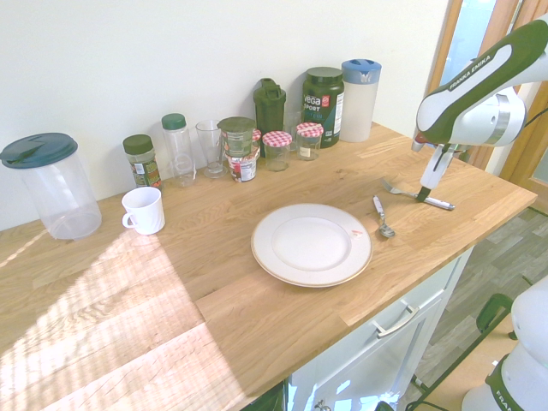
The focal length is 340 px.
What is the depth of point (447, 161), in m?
0.69
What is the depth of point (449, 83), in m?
0.56
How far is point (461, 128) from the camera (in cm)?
57.8
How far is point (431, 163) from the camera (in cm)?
70.6
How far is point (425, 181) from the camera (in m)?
0.73
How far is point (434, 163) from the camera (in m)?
0.70
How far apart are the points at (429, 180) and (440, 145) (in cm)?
8.2
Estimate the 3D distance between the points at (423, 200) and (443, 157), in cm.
17.9
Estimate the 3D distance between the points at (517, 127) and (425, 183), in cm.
19.6
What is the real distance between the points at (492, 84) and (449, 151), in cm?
25.6
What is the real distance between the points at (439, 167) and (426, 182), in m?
0.04
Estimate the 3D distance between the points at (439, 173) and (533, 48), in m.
0.31
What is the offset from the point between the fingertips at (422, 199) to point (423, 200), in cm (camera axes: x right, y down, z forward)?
-0.3, 0.5, -1.3
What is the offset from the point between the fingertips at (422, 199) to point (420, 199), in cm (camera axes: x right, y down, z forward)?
-0.9, 0.0, -1.1
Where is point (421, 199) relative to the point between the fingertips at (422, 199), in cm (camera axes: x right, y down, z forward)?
-0.8, 0.0, -1.3
